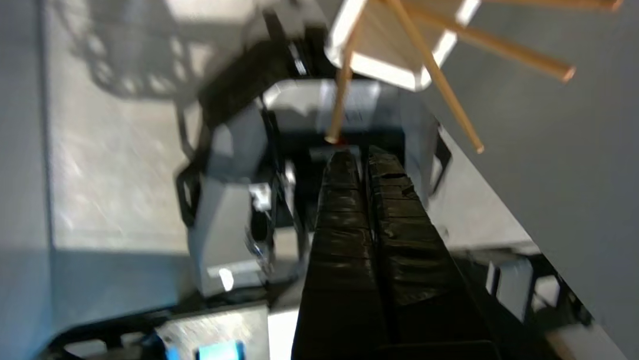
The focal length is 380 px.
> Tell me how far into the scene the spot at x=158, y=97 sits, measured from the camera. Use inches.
About 32 inches
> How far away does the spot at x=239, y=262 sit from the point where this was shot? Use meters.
About 0.87 meters
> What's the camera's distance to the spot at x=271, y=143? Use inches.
About 26 inches
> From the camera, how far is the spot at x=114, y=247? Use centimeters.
About 109 centimeters
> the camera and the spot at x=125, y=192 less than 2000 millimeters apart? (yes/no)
Yes
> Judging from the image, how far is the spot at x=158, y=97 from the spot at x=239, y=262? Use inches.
About 16 inches
